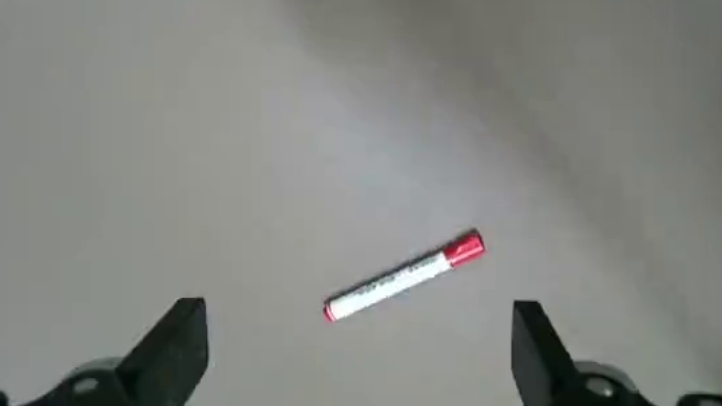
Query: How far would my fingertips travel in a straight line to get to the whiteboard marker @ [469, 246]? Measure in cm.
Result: About 27.2 cm
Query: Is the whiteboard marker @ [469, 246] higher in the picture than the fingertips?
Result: Yes
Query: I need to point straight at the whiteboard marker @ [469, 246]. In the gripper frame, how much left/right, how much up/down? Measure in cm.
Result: 6.8 cm to the right, 6.8 cm down
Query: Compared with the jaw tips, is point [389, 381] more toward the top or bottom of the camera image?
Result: Bottom
